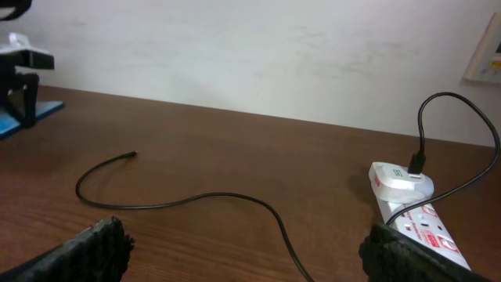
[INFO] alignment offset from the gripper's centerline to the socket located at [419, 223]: 208 mm to the right and 149 mm down
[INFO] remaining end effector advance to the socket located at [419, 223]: 168 mm
